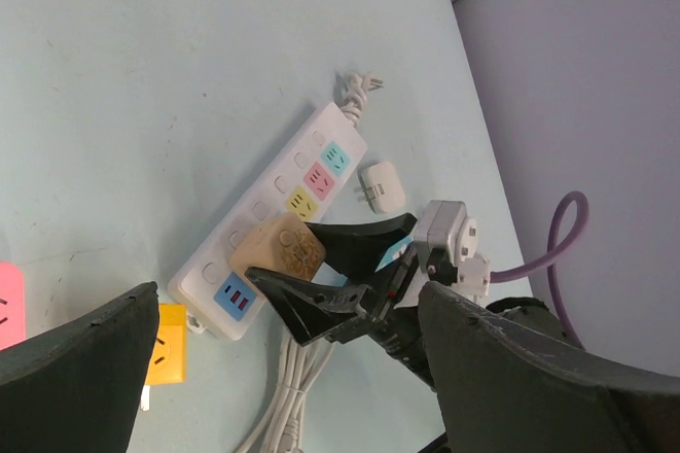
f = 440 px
Would the yellow cube adapter have to move rightward in the picture to reach its centre?

yes

From which side should air be blown at the yellow cube adapter to move it toward the photo's middle, right or left?

left

Pulled directly away from the camera, would the yellow cube adapter lead the way ahead of the white power strip?

no

